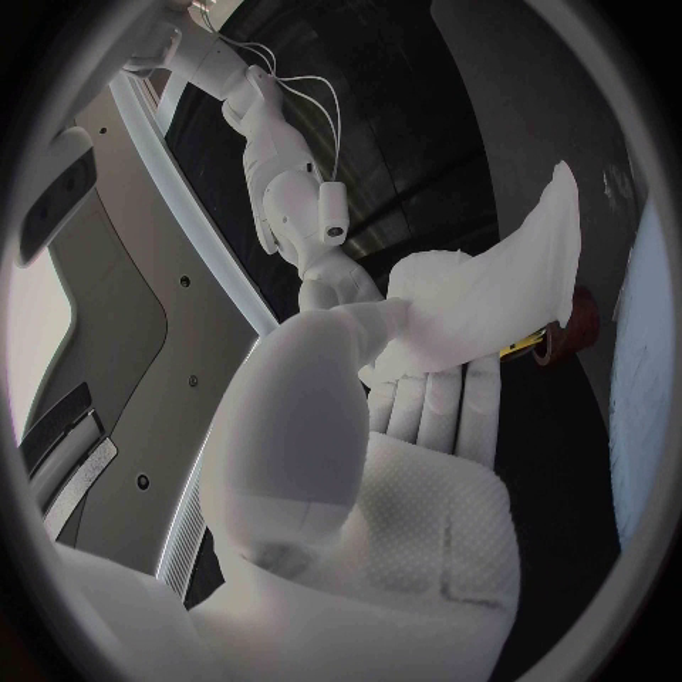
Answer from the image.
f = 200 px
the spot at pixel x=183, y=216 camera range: 100.5 cm
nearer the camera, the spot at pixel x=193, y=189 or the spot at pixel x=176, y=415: The spot at pixel x=176, y=415
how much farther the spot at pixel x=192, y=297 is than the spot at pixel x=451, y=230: 17.1 cm
